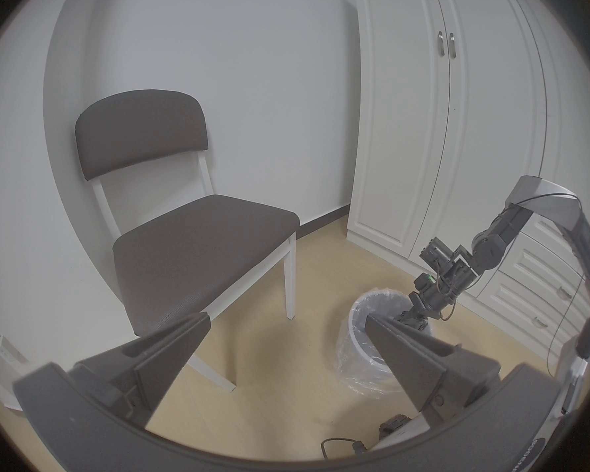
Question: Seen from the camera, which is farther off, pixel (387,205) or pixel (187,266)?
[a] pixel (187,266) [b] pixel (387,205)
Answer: b

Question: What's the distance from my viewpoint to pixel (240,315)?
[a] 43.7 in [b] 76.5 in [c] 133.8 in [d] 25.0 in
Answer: d

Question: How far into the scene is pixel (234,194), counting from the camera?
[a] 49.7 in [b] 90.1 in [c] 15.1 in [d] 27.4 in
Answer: d

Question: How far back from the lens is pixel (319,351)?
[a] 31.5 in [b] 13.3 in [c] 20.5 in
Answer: c

